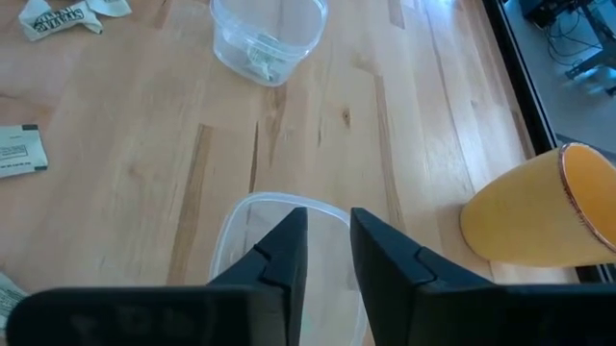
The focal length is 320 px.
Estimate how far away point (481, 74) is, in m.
0.425
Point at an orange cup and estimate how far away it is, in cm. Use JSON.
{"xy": [537, 220], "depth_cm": 22.0}
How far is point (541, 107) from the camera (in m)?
0.413
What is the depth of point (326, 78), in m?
0.307
